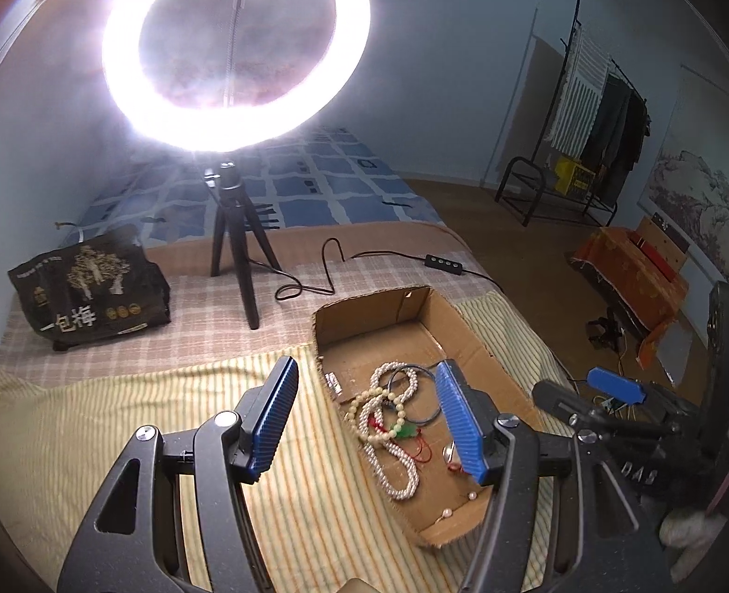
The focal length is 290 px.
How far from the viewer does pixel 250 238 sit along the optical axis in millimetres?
481

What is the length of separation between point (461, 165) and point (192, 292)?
1932 mm

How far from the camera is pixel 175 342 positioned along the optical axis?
0.995ft

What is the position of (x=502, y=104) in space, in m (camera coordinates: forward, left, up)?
(1.485, -0.948, 1.305)

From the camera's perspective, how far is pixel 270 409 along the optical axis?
0.089m

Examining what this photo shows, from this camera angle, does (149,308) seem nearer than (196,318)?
Yes

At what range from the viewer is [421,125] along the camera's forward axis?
150.8 cm

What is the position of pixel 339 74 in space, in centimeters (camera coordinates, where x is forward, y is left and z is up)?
(21.8, 2.4, 21.6)

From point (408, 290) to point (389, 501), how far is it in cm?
24.1

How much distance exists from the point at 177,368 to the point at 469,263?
0.504 meters

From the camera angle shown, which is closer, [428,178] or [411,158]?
[411,158]

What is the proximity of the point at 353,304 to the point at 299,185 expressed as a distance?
0.508 metres

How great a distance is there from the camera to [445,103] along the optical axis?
1421 mm

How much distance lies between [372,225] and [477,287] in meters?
0.241

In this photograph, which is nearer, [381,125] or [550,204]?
[381,125]

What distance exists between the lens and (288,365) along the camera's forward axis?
0.115 meters

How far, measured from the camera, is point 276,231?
50.2 centimetres

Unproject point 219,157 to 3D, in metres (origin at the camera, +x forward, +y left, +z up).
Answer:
(0.256, 0.156, 0.149)

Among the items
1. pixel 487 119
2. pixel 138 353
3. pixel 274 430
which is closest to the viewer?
pixel 274 430

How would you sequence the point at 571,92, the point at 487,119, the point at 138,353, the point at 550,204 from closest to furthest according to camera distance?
the point at 138,353, the point at 571,92, the point at 487,119, the point at 550,204

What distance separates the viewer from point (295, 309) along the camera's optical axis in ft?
1.250

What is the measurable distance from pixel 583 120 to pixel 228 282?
2197 millimetres

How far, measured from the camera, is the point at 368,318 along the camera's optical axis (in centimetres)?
34.9
